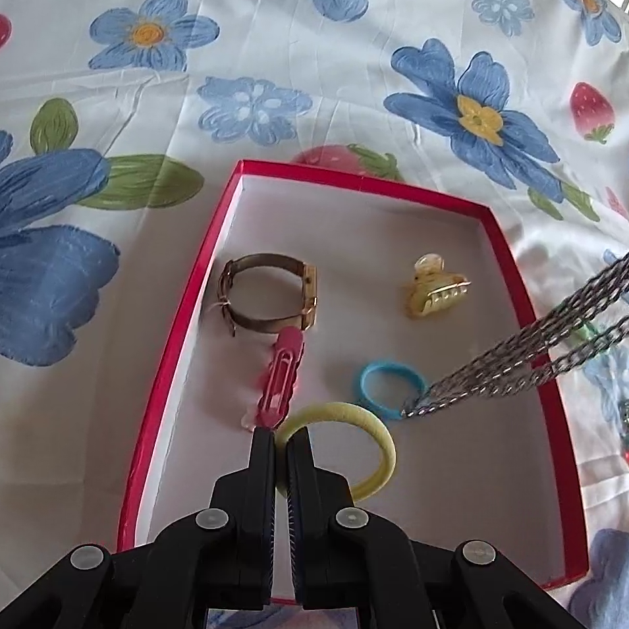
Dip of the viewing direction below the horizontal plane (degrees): 49
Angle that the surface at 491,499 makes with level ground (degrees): 11
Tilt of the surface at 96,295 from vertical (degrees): 90
